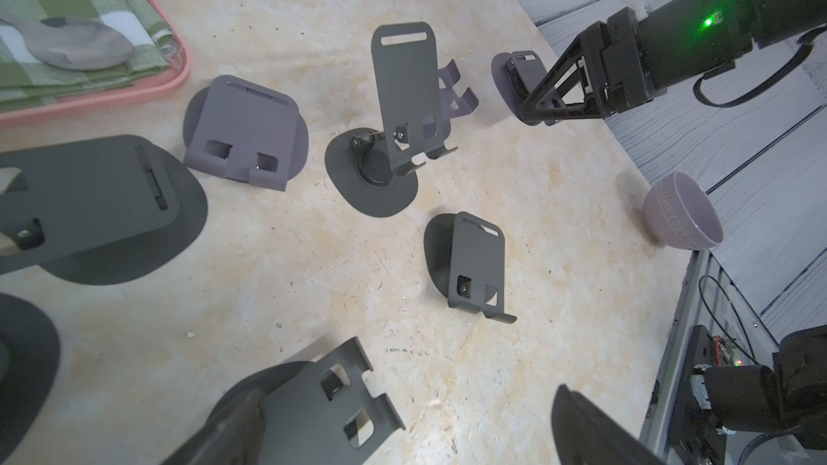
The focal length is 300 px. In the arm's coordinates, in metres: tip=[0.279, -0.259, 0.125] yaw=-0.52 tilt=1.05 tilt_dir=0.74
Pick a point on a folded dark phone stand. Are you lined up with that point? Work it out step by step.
Folded dark phone stand: pixel (314, 415)
Where the gripper would land, going straight down: (323, 403)
Error right in the image ~ -0.005 m
Error up in the image ~ -0.006 m
Image right, in the arm's axes = (cos(yaw), sin(yaw)) = (cos(-0.52), sin(-0.52)) = (0.868, -0.497)
Image up, in the arm's axes = (-sin(yaw), cos(yaw)) = (0.497, 0.868)
Move = error right * image right + error up * image up = -0.005 * (0.868, -0.497) + (-0.006) * (0.497, 0.868) = (-0.007, -0.003) m
Target = tip + move = (0.279, -0.259) + (-0.007, -0.003) = (0.272, -0.262) m
Length of the move = sqrt((-0.007)**2 + (-0.003)**2) = 0.008 m
Lined up (within 0.02 m)? 0.008 < 0.02, so yes
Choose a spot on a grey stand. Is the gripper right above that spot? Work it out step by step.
Grey stand: pixel (406, 81)
Where the gripper would land, going straight down: (323, 403)
Error right in the image ~ 0.013 m
Error up in the image ~ 0.169 m
Image right, in the arm's axes = (cos(yaw), sin(yaw)) = (cos(-0.52), sin(-0.52)) = (0.868, -0.497)
Image up, in the arm's axes = (-sin(yaw), cos(yaw)) = (0.497, 0.868)
Move = error right * image right + error up * image up = 0.013 * (0.868, -0.497) + 0.169 * (0.497, 0.868) = (0.095, 0.140) m
Target = tip + move = (0.279, -0.259) + (0.095, 0.140) = (0.374, -0.119) m
Length of the move = sqrt(0.095**2 + 0.140**2) = 0.169 m
Lined up (within 0.02 m)? 0.169 >= 0.02, so no
